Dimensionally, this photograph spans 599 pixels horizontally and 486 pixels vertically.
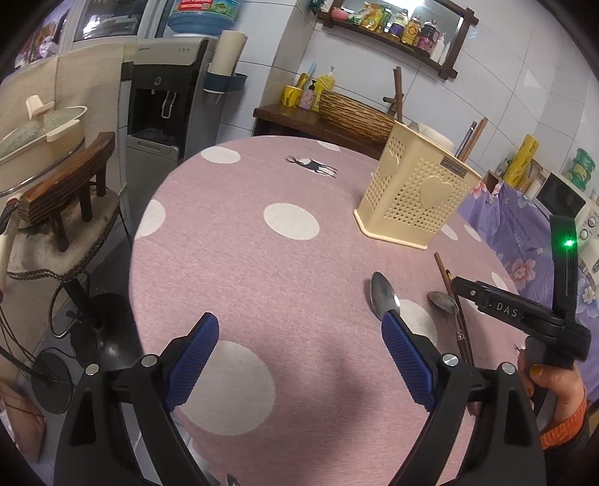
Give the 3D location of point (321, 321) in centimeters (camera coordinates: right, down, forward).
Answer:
(1.8, 6.0, 18.7)

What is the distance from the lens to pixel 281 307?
0.610ft

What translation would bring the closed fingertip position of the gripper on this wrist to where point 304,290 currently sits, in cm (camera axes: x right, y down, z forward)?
(0.4, 0.1, 7.5)

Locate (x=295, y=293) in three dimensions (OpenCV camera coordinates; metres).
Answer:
(-0.004, 0.038, 0.200)

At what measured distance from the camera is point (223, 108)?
0.81 metres

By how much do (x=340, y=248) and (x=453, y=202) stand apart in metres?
0.18

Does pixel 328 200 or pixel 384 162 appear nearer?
pixel 384 162

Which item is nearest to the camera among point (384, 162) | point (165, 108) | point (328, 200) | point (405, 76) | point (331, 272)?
point (331, 272)

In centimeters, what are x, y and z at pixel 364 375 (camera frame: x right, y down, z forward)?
(5.1, 10.0, 16.0)

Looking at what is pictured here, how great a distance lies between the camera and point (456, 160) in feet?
0.72

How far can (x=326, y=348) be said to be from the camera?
17.0cm

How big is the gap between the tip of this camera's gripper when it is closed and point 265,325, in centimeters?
5.2

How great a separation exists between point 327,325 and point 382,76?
1258 millimetres

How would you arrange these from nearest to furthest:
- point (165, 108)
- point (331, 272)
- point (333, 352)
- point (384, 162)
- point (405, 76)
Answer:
1. point (333, 352)
2. point (331, 272)
3. point (384, 162)
4. point (165, 108)
5. point (405, 76)

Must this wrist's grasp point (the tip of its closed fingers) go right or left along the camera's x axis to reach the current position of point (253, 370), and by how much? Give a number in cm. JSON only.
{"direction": "left", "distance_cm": 3.2}

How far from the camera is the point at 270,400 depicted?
128 mm

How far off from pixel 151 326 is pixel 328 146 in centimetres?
57.9

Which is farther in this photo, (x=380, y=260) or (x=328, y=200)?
(x=328, y=200)

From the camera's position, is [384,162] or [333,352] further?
[384,162]

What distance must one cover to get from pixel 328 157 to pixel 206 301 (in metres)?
0.44

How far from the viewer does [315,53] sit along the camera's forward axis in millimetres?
869

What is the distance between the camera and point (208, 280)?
18.0cm

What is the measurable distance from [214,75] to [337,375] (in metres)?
0.82

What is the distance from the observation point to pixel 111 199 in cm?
35.0

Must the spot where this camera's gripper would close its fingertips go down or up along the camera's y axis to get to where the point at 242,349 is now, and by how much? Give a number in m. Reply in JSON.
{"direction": "down", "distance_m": 0.036}

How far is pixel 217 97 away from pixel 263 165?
0.51 metres

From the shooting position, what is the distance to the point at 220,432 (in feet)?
0.33
